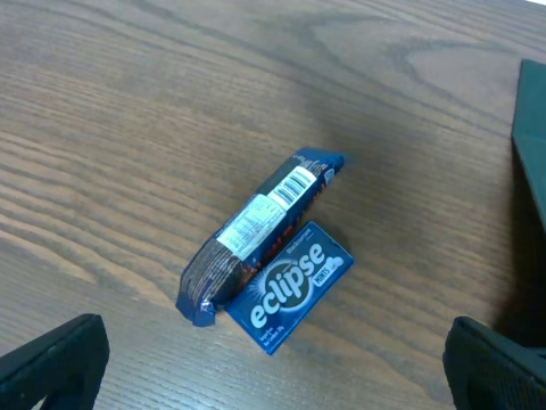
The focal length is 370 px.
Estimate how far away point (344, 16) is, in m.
0.322
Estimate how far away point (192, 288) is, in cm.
21.9
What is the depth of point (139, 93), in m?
0.291
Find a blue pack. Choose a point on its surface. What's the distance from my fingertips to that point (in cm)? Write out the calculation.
Where the fingertips would meet: at (270, 337), depth ≈ 9.5 cm
Blue pack: at (279, 296), depth ≈ 21.7 cm
Ahead = object depth - fingertip depth = 21.7 - 9.5 = 12.2 cm
Right of the fingertips ≈ 0.4 cm
Down from the fingertips ≈ 1.9 cm
Straight-line distance = sqrt(ahead^2 + right^2 + down^2) = sqrt(12.2^2 + 0.4^2 + 1.9^2) = 12.4 cm
